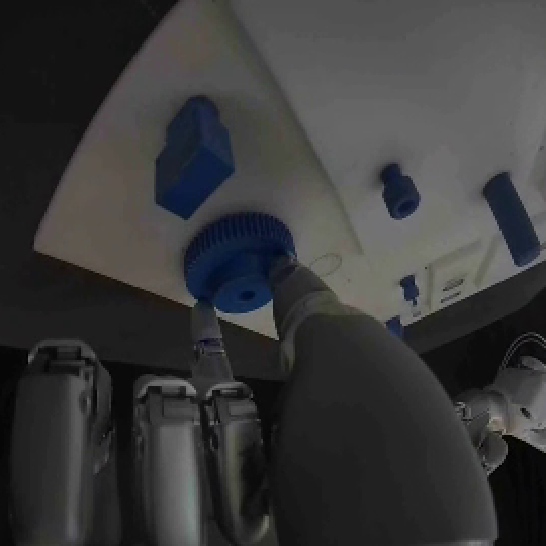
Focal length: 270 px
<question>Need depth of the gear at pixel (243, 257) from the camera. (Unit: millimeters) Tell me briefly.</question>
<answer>Around 129 millimeters.</answer>
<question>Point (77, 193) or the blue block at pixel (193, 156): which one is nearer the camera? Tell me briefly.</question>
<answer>The blue block at pixel (193, 156), I think.</answer>
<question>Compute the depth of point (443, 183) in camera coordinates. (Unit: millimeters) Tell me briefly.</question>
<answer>Maybe 115 millimeters.</answer>
